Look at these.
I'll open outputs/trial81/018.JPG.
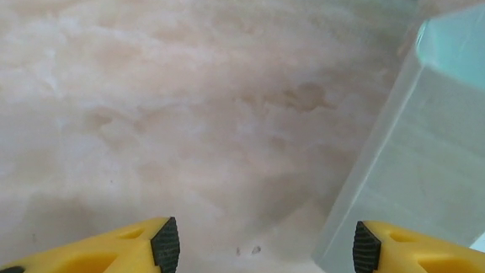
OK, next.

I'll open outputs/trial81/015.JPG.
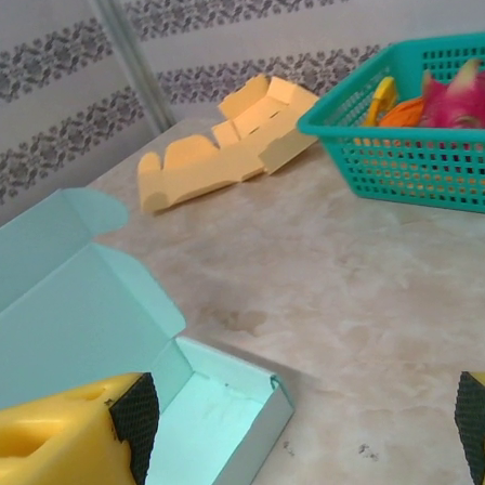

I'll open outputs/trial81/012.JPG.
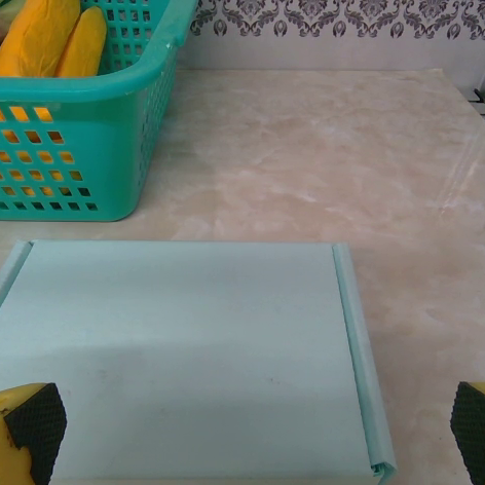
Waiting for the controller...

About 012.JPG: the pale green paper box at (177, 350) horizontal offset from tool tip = left by 30mm
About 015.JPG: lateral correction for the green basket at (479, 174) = right
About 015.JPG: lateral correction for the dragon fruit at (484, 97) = right
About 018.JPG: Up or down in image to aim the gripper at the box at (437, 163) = up
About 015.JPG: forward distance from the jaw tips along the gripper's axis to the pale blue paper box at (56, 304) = 150mm
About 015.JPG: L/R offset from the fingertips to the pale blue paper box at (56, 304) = left by 155mm
